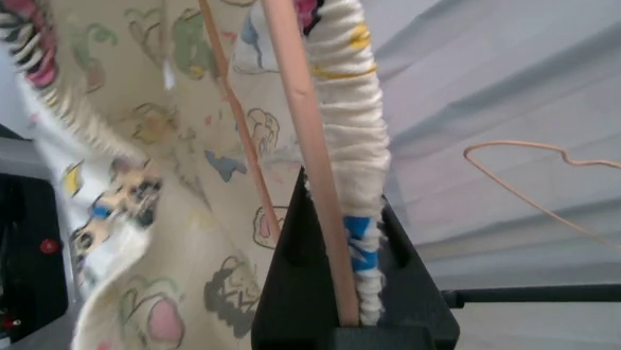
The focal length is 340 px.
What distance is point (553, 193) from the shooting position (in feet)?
3.497

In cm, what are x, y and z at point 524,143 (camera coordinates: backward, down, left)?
(-116.4, -10.6, -72.0)

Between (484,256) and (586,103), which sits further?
(484,256)

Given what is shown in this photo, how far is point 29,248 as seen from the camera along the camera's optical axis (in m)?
0.636

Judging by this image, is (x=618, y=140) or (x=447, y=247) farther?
(x=447, y=247)

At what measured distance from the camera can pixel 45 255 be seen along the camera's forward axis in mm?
640

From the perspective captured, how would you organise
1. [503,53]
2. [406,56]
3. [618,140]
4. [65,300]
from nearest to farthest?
[65,300]
[618,140]
[503,53]
[406,56]

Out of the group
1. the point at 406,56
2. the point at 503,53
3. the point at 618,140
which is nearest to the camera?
the point at 618,140

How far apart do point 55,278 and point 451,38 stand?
1.423 meters

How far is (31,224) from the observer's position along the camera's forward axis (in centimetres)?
64.4

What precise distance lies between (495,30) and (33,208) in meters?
1.406

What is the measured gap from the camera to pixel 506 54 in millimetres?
1152

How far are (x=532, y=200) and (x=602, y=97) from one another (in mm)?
355

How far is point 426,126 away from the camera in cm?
140.1

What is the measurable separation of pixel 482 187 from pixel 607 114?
43.7 centimetres

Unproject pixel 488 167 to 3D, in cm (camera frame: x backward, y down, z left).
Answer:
(-127.2, -3.0, -65.3)

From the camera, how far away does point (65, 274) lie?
2.132 feet

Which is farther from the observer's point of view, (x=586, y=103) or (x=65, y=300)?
(x=586, y=103)

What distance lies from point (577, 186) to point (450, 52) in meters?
0.639

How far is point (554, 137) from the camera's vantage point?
1081 millimetres

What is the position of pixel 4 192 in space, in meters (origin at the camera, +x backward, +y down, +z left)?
(-0.633, 0.033, 0.582)

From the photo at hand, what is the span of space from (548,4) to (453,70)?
13.76 inches

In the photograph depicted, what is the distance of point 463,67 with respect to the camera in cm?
128.1
